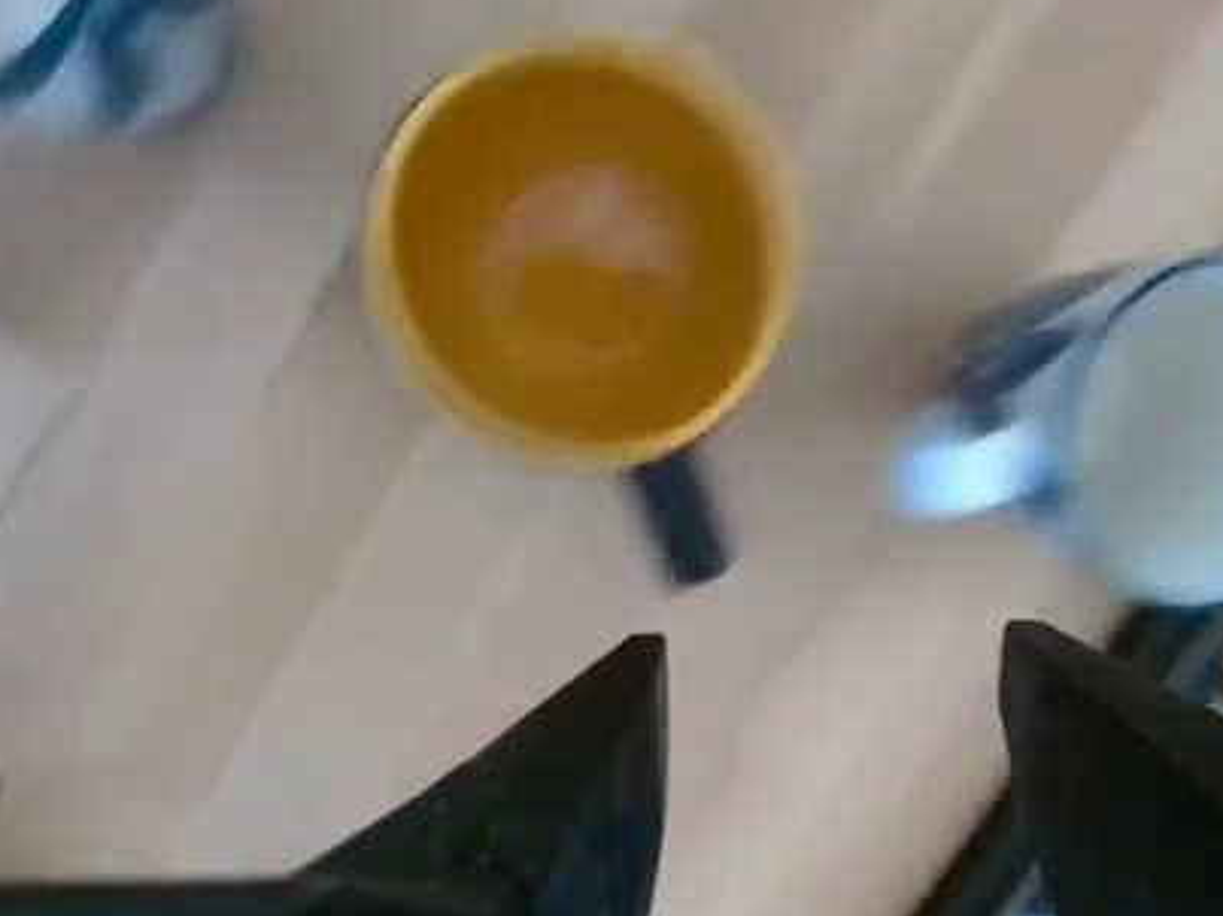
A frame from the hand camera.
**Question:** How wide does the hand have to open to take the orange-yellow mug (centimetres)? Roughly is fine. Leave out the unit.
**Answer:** 8

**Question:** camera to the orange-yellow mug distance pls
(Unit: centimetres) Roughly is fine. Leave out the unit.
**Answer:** 22

